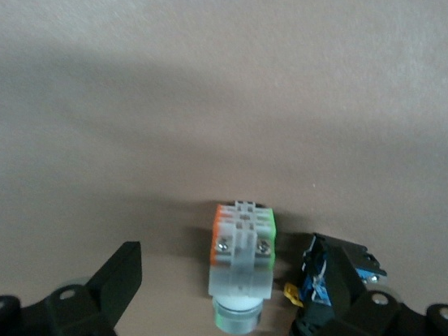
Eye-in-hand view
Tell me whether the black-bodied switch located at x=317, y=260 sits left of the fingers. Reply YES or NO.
NO.
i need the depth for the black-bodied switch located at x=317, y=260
16.3 cm.
